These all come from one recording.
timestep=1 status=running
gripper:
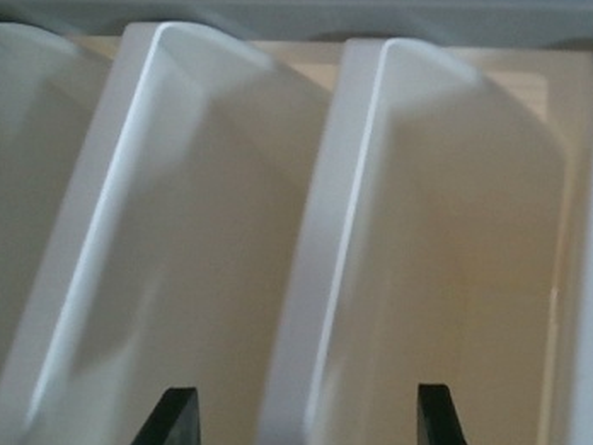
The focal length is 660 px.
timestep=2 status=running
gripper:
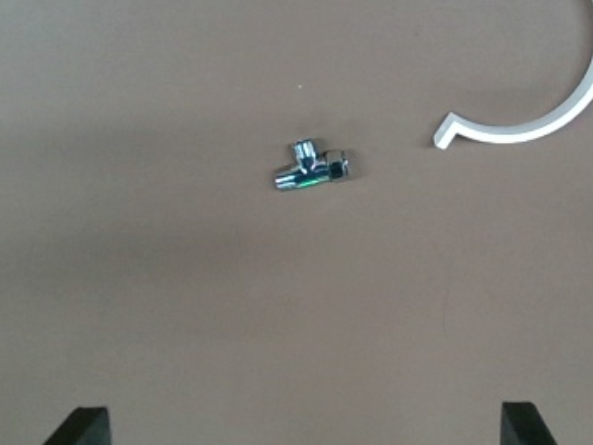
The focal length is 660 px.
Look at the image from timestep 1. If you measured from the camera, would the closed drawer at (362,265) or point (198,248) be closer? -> the closed drawer at (362,265)
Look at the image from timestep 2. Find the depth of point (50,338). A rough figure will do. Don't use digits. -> twenty-four inches
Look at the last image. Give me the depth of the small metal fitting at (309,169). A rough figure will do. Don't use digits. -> twenty-one inches
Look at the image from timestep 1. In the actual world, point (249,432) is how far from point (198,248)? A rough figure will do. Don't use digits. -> two inches
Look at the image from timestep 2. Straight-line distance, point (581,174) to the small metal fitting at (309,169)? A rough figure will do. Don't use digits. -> nine inches
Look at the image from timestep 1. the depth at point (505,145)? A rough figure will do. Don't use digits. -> eight inches
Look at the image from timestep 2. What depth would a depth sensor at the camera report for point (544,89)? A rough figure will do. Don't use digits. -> twenty inches
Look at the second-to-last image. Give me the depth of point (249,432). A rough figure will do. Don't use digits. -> eight inches
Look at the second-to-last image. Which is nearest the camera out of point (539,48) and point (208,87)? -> point (539,48)
